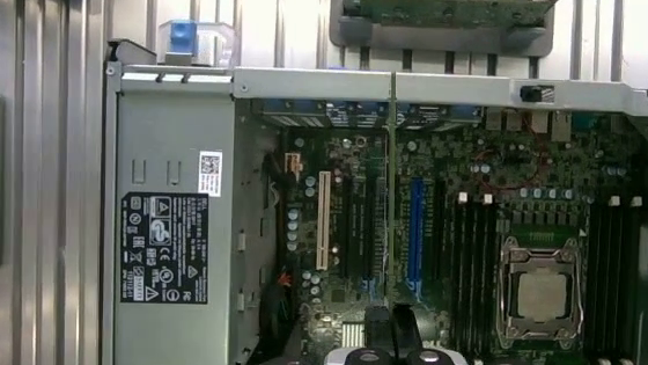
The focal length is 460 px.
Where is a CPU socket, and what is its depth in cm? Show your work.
Position in the image: (540, 293)
Edges: (539, 339), (541, 248)
Span in the image = √((541 - 539)² + (339 - 248)²) = 91 px
Physical span ≈ 8.3 cm
Depth = focal length × physical span / span in the image = 460 × 8.3 / 91 = 42.0 cm
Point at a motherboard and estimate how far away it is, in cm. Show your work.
Position in the image: (347, 172)
Edges: (282, 239), (634, 257)
Span in the image = √((634 - 282)² + (257 - 239)²) = 352 px
Physical span ≈ 32.0 cm
Depth = focal length × physical span / span in the image = 460 × 32.0 / 352 = 41.8 cm
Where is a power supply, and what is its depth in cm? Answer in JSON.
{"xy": [175, 240], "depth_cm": 26.0}
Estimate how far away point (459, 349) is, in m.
0.41
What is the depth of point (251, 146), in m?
0.30
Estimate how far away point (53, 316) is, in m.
0.42
